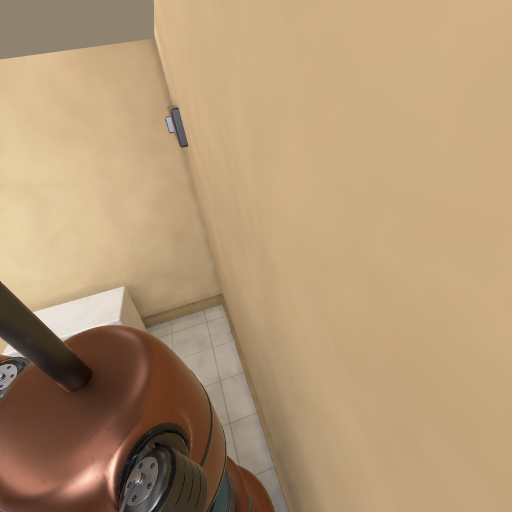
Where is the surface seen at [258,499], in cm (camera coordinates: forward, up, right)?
(119.0, -101.9, 1.0)

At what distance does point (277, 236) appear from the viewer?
30.5 centimetres

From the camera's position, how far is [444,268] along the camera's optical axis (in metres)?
0.103

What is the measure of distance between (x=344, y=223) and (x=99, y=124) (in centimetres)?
199.6

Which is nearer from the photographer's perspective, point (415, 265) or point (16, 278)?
point (415, 265)

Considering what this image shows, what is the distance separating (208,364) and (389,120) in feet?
7.039

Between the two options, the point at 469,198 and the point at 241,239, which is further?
the point at 241,239

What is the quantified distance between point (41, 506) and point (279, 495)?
50.43 inches

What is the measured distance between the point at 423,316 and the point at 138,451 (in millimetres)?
522

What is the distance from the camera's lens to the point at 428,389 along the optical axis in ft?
0.432

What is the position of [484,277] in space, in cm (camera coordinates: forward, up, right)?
(8.9, -0.7, 7.2)

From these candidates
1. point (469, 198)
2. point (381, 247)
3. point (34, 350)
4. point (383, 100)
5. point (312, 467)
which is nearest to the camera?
point (469, 198)

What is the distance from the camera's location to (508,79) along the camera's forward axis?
6.9 centimetres

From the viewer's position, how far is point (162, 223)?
2110mm

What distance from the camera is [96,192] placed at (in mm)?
1882

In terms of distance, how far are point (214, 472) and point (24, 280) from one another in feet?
6.775

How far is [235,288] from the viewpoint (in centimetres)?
103.8

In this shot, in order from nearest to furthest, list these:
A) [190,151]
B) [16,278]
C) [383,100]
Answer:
[383,100] < [190,151] < [16,278]

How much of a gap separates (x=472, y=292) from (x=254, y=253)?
379mm

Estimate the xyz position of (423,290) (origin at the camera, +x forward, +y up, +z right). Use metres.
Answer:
(0.117, -0.014, 0.069)

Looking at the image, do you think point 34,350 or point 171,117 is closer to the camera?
point 34,350

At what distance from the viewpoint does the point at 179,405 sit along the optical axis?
555mm

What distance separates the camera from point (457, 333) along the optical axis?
0.106 meters
